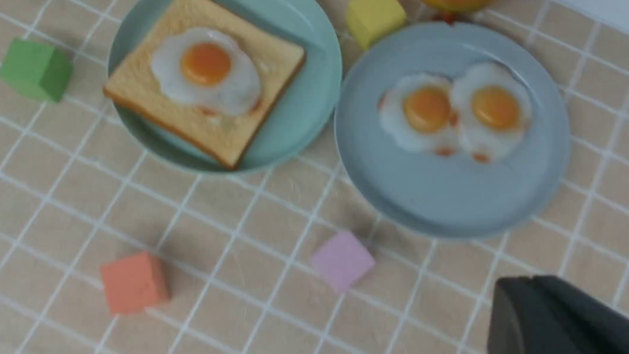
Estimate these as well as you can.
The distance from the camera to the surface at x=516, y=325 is 3.6in.
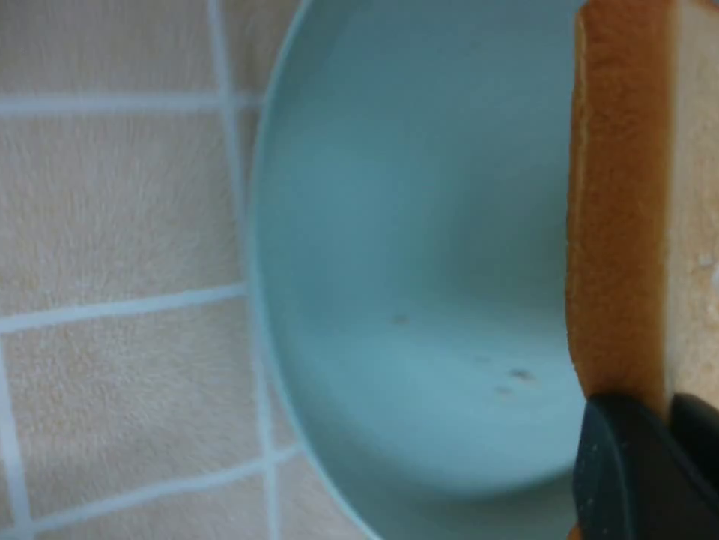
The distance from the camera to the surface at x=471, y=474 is 7.2in.
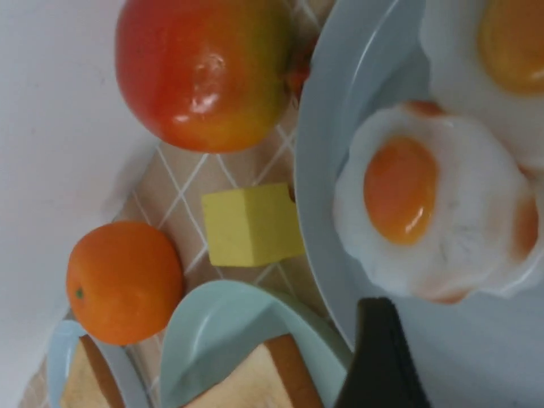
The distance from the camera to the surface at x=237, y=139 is 8.8in.
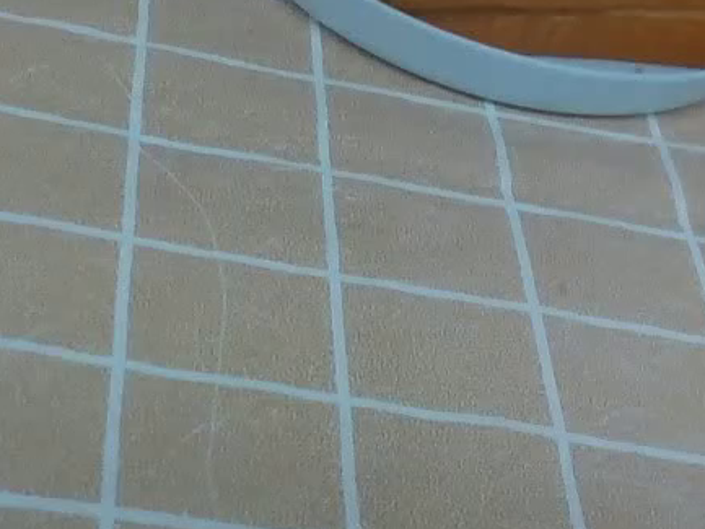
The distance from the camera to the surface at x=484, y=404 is 12.7in.
